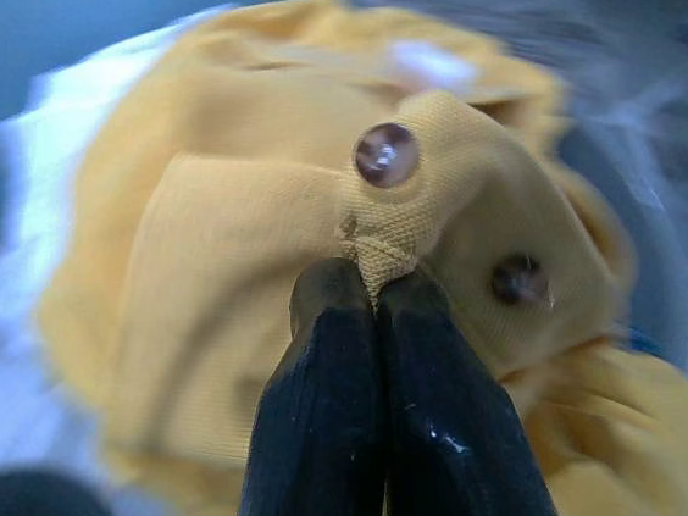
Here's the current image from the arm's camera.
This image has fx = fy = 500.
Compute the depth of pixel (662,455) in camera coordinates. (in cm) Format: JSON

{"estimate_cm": 13}

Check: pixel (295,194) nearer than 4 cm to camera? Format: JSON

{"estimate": false}

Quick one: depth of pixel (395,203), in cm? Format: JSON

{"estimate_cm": 8}

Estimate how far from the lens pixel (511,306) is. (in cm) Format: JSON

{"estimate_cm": 11}

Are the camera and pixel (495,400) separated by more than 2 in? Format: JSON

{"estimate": true}

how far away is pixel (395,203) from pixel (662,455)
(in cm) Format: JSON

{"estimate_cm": 10}

